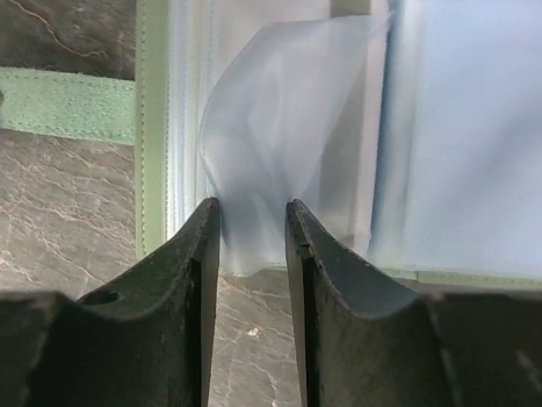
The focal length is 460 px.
**Euclidean distance, fingertips → the pale green card holder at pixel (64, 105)? Roughly is fine. Don't use digits.**
Seventy millimetres.

